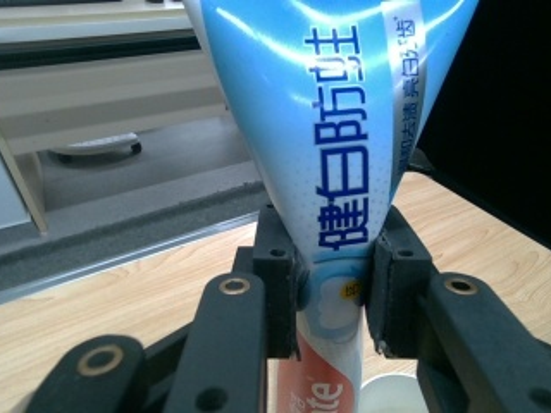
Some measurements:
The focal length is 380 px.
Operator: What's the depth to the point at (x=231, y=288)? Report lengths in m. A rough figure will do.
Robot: 0.07 metres
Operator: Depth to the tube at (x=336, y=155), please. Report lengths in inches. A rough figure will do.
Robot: 3 inches
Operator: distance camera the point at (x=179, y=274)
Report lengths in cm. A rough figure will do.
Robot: 46 centimetres
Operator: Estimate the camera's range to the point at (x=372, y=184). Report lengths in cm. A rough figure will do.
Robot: 8 centimetres
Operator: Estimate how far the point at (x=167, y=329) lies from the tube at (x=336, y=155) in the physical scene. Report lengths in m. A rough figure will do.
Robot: 0.37 metres
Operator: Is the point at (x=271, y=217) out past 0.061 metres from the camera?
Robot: Yes
